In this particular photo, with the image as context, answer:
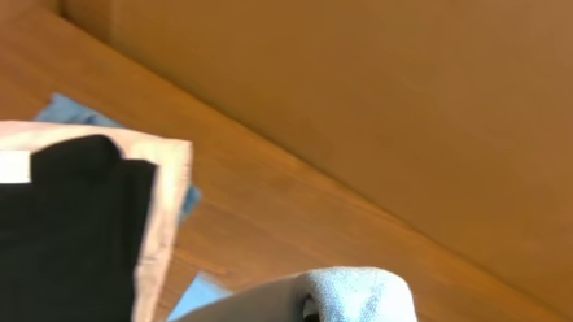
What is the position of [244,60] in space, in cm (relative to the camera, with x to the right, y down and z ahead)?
(-6.3, -15.5, 67.6)

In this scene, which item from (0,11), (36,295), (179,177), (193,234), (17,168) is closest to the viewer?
(36,295)

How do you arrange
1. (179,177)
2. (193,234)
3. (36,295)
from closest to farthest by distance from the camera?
(36,295), (179,177), (193,234)

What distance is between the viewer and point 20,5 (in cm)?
71.1

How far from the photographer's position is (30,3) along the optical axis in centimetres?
72.7

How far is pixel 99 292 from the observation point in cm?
43.6

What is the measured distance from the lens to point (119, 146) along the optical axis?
55.1 centimetres

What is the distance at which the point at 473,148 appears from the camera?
61.3 centimetres

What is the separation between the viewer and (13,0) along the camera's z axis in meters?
0.694

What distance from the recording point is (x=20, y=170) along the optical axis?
47.4 centimetres

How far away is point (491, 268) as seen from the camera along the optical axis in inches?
31.41

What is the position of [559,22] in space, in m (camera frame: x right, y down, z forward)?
(0.304, -0.155, 0.443)

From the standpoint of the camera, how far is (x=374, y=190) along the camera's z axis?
0.770 metres

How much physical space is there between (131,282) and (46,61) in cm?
42.0

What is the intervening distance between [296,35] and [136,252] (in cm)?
35.1

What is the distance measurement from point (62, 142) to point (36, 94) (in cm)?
22.0

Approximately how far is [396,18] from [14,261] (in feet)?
1.598

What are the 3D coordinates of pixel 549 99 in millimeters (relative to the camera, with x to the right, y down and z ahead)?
(338, -81, 510)

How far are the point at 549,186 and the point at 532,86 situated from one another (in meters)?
0.189

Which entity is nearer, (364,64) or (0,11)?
(364,64)

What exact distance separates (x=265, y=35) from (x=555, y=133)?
1.413 feet

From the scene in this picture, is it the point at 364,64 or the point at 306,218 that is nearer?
the point at 364,64

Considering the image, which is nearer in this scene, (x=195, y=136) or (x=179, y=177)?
(x=179, y=177)
